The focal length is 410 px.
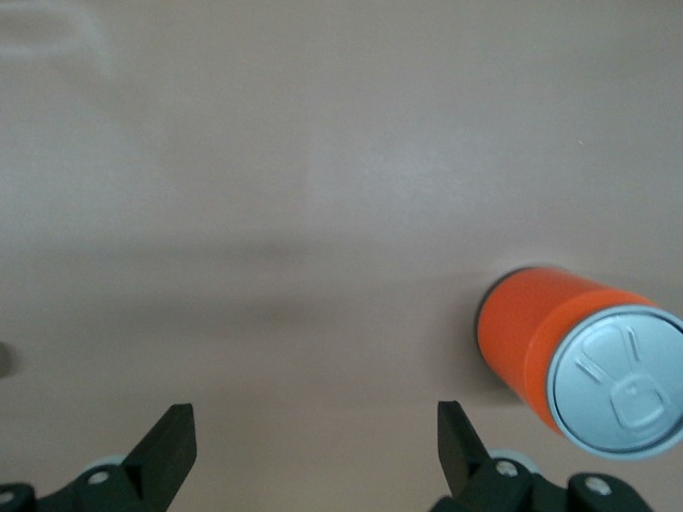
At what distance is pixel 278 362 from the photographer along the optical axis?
626mm

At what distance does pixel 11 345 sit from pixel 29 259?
0.451ft

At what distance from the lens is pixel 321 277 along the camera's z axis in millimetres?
608

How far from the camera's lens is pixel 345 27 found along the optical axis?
0.56 meters

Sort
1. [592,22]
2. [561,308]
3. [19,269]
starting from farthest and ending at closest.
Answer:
1. [19,269]
2. [592,22]
3. [561,308]

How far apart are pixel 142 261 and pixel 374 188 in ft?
1.17

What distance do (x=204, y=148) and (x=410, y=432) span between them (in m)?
0.53

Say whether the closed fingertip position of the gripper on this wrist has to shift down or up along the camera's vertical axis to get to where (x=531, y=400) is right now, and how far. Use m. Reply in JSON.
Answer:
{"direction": "down", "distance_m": 0.098}

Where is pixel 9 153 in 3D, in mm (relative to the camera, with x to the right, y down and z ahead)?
(-477, -149, 582)

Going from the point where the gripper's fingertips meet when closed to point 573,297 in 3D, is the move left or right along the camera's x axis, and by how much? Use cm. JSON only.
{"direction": "right", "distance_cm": 26.2}

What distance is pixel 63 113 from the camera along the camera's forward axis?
1.884ft

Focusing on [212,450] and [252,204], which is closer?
[252,204]

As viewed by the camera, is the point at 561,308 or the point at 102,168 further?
the point at 102,168

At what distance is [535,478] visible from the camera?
0.10 meters

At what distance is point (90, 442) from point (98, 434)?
19 millimetres

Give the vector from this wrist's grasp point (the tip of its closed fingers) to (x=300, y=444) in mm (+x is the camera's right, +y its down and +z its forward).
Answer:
(-58, 233, 481)

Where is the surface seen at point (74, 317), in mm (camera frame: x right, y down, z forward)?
(-406, 90, 616)

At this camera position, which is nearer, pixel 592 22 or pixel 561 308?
pixel 561 308

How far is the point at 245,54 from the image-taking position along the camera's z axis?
563 mm

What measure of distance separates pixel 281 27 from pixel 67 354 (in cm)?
57.5

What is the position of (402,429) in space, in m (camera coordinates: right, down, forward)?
(0.091, 0.268, 0.642)

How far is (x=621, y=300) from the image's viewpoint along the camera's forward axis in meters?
0.42

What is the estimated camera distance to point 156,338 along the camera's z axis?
2.037 ft

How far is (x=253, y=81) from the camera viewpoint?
1.865ft

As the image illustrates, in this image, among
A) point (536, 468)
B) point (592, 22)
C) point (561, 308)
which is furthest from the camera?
point (536, 468)

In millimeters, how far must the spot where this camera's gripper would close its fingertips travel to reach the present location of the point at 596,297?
388

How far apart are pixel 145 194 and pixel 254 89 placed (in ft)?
0.71
